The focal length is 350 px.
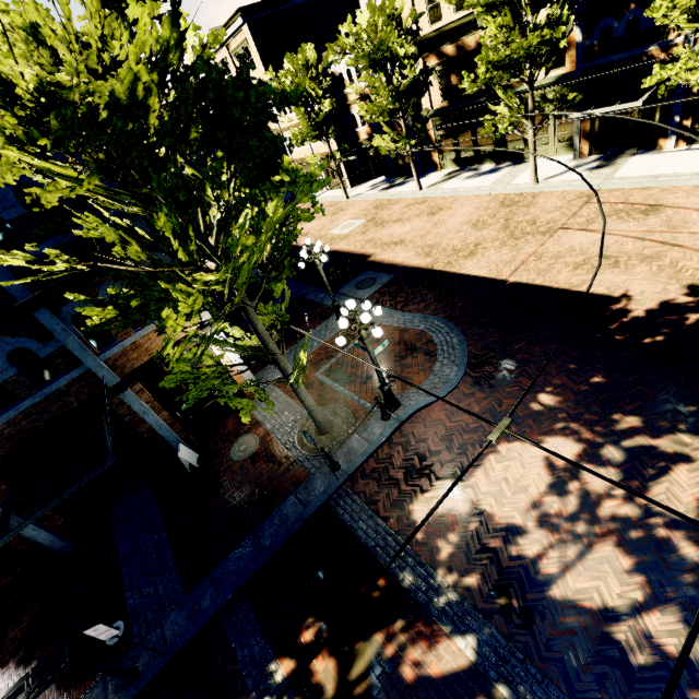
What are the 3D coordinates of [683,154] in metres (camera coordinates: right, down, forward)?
(14.75, -8.62, 15.45)

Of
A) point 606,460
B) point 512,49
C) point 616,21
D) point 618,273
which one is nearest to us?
point 606,460

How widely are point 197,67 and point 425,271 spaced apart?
1264 centimetres

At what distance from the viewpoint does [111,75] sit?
5289mm

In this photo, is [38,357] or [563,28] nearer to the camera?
[38,357]

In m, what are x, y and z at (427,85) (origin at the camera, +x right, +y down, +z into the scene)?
(4.50, -15.21, 20.16)

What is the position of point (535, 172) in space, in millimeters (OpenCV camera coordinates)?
(9682, -9228, 18172)

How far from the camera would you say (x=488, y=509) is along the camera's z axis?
720 cm

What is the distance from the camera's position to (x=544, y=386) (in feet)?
29.6

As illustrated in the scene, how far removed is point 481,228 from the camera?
17094 mm

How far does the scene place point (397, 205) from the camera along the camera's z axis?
24234 mm

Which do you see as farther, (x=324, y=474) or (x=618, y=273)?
(x=618, y=273)

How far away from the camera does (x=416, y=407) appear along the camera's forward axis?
31.9ft

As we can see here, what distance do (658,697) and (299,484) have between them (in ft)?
23.4

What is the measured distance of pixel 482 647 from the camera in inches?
223

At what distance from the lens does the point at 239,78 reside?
15.9 ft

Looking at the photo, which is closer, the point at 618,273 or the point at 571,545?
the point at 571,545

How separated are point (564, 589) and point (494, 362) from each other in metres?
5.76

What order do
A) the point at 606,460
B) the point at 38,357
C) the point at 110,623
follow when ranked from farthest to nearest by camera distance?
the point at 38,357 → the point at 110,623 → the point at 606,460

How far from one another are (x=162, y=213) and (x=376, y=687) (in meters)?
8.02

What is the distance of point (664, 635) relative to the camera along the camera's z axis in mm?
5078

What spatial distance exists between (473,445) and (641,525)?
3235 millimetres

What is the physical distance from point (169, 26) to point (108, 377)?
835cm
